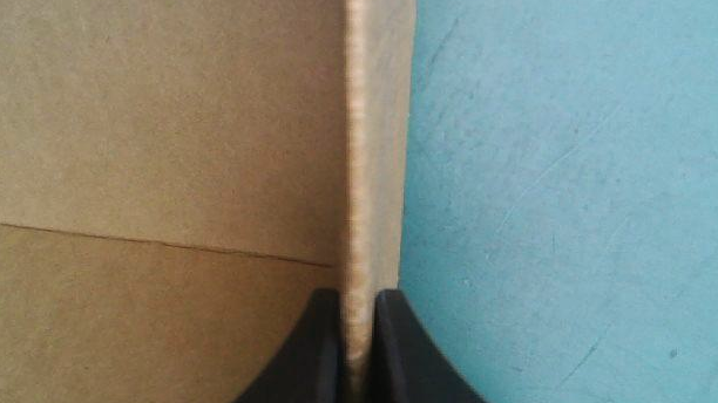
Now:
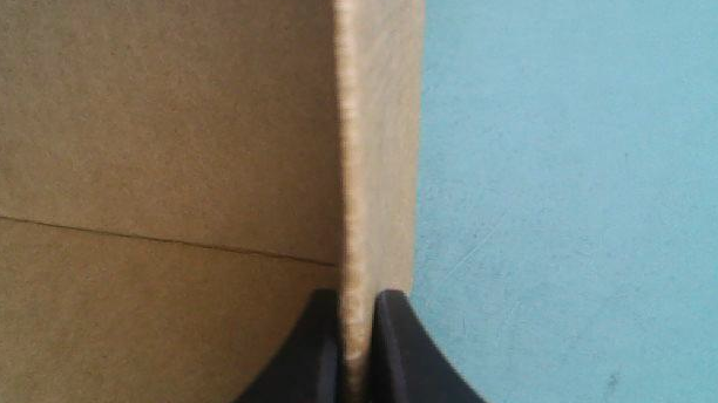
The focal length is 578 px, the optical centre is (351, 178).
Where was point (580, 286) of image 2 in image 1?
[714, 199]
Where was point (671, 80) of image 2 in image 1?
out of view
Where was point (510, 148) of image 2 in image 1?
[635, 11]
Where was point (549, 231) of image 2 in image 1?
[679, 126]
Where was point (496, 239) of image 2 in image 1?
[605, 136]
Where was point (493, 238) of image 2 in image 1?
[600, 134]
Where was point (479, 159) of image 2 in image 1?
[589, 28]
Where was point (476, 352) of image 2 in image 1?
[568, 276]
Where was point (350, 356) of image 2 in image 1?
moved
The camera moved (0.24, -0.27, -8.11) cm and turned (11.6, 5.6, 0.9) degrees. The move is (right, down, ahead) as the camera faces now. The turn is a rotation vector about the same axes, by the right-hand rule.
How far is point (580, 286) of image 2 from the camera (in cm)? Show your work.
Match in image 1: (714, 199)
Lens distortion: small
Without the rotation = (714, 199) rotated by (-11.6, -5.6, -0.9) degrees = (649, 309)
Shift in x = 649 - 580 = 69 px
Pixels from centre = 649 - 351 = 298 px
Depth = (focal length · move right - pixels from centre · move ahead) / shift = (578 · 0.24 - 298 · (-8.11)) / 69 = (138.72 - (-2416.78)) / 69 = 2555.5 / 69 = 37.0 cm
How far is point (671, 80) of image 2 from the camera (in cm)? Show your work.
Match in image 1: out of view, so can't triangulate
Estimated depth ≈ 41.1 cm
